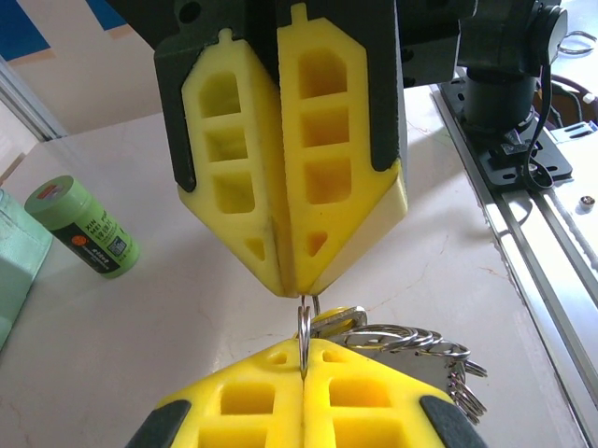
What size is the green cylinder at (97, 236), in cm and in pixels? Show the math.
Actual span ~ 11.7 cm
Edges: (40, 185), (132, 267)
Span in the image = sqrt((132 - 40)**2 + (267 - 185)**2) = 123 px
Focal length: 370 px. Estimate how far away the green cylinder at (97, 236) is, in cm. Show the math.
Depth = focal length * actual span / span in the image = 370 * 11.7 / 123 = 35.2 cm
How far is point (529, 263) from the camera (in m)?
0.282
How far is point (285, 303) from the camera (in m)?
0.316
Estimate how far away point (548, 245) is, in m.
0.287
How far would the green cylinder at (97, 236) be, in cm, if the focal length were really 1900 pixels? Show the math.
Depth = focal length * actual span / span in the image = 1900 * 11.7 / 123 = 180.7 cm
